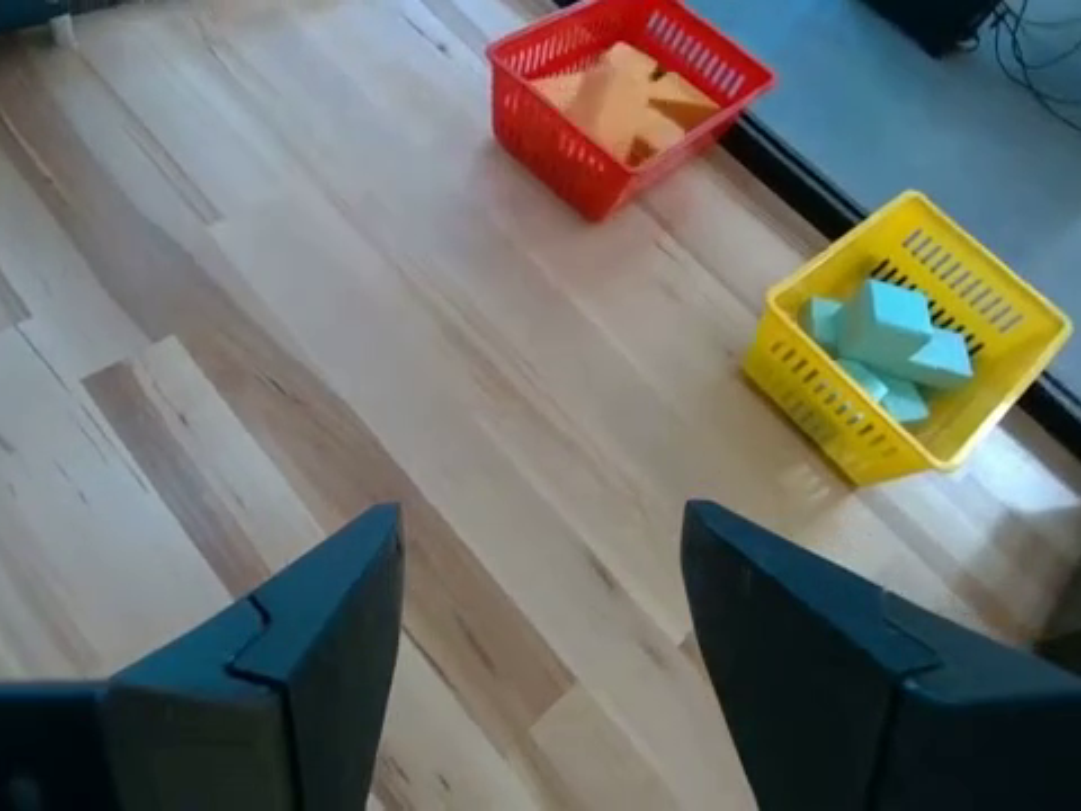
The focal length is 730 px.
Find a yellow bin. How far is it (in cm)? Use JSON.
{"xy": [906, 248], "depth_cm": 42.7}
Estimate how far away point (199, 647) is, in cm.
6.5
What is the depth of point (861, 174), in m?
1.968
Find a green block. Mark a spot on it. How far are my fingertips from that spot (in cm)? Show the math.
Where the fingertips would meet: at (553, 533), depth ≈ 10.9 cm
Green block: at (886, 330), depth ≈ 35.3 cm
Forward = object depth − fingertip depth = 35.3 − 10.9 = 24.4 cm
Right of the fingertips ≈ 18.5 cm
Down from the fingertips ≈ -5.7 cm
Total distance = √(forward² + right² + down²) = √(24.4² + 18.5² + (-5.7)²) = 31.1 cm
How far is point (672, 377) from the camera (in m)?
0.387
